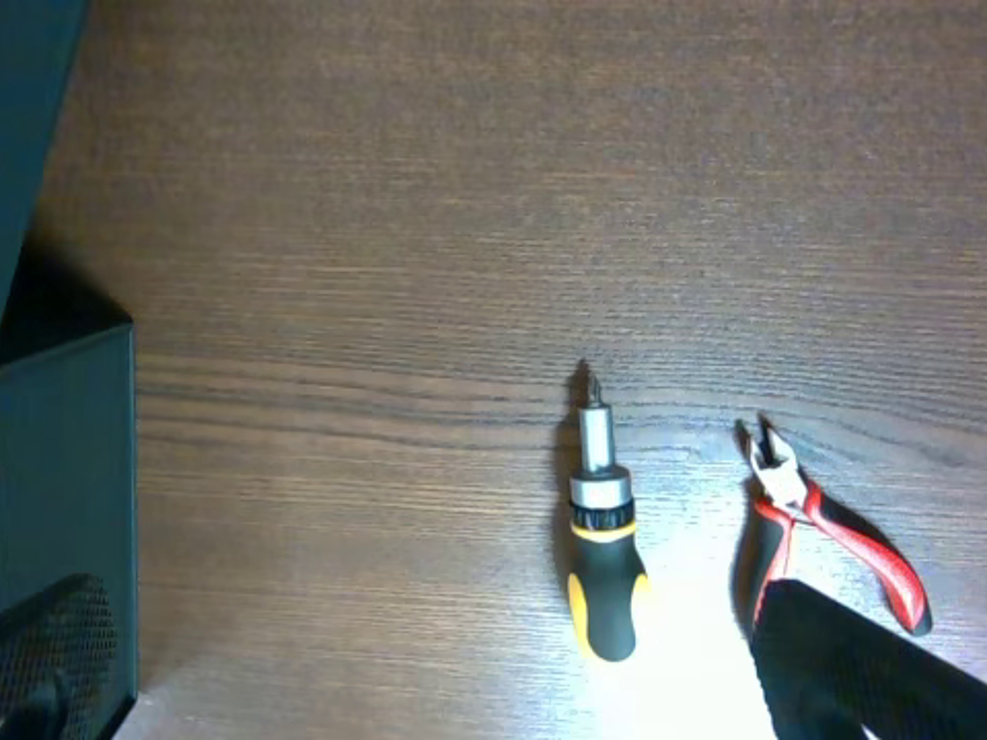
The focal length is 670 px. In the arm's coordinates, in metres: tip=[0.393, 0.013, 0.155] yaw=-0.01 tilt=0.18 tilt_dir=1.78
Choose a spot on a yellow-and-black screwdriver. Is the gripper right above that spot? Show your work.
Yellow-and-black screwdriver: at (609, 578)
Going straight down, the gripper lands at: (452, 354)
Gap right in the image: about 0.060 m
Gap up in the image: about -0.078 m
Image right, in the arm's axes = (cos(yaw), sin(yaw)) = (cos(-0.01), sin(-0.01)) = (1.000, -0.010)
Image up, in the arm's axes = (-sin(yaw), cos(yaw)) = (0.010, 1.000)
Move = gap right * image right + gap up * image up = 0.060 * (1.000, -0.010) + (-0.078) * (0.010, 1.000) = (0.059, -0.079) m
New position = tip + move = (0.393, 0.013) + (0.059, -0.079) = (0.452, -0.066) m
Length of the move = sqrt(0.059^2 + (-0.079)^2) = 0.099 m
Lined up (within 0.02 m)? 0.099 >= 0.02, so no
